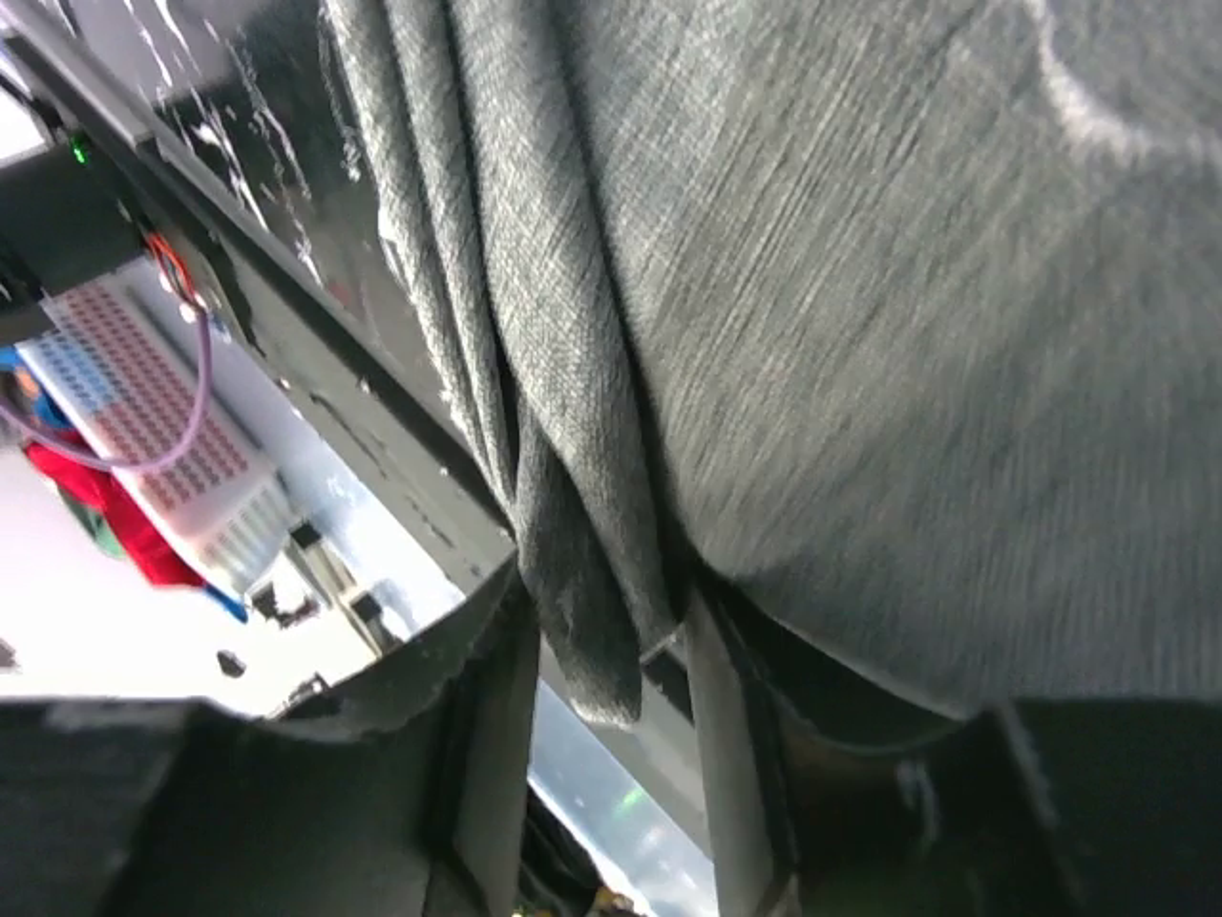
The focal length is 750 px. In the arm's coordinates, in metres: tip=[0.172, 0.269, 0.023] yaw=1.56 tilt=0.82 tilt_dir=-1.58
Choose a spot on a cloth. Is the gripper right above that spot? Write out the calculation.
Cloth: at (837, 287)
Where the gripper would land: (686, 503)
Offset right in the picture ≈ 0.028 m
Offset up in the picture ≈ 0.077 m
Picture right, in the arm's axes = (cos(yaw), sin(yaw)) = (cos(1.56), sin(1.56)) = (0.011, 1.000)
Picture up, in the arm's axes = (-sin(yaw), cos(yaw)) = (-1.000, 0.011)
Move = offset right × picture right + offset up × picture up = 0.028 × (0.011, 1.000) + 0.077 × (-1.000, 0.011) = (-0.077, 0.029) m
Target = tip + move = (0.172, 0.269) + (-0.077, 0.029) = (0.095, 0.298) m
Distance to move = √((-0.077)² + 0.029²) = 0.082 m
Lined up (within 0.02 m)? 0.082 ≥ 0.02, so no
